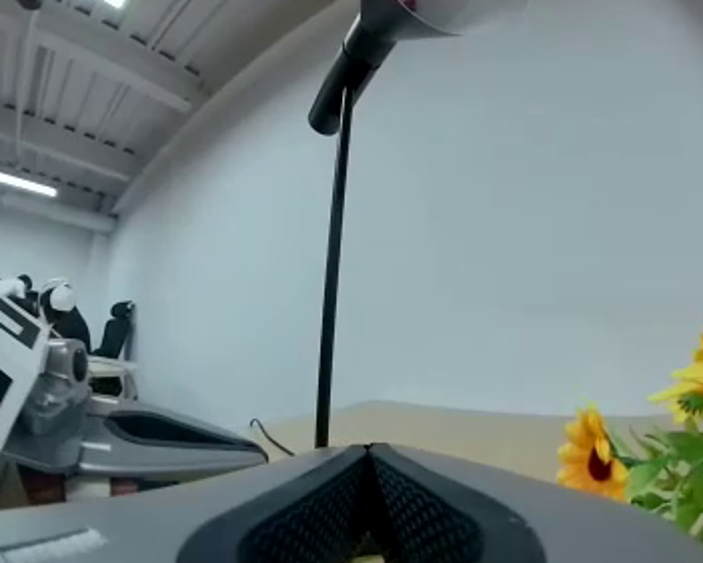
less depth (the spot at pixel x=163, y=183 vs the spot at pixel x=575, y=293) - the spot at pixel x=575, y=293
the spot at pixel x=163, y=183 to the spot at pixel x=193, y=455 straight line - 321cm
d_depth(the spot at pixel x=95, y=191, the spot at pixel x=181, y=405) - 257cm
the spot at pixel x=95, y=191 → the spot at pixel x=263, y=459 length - 617cm
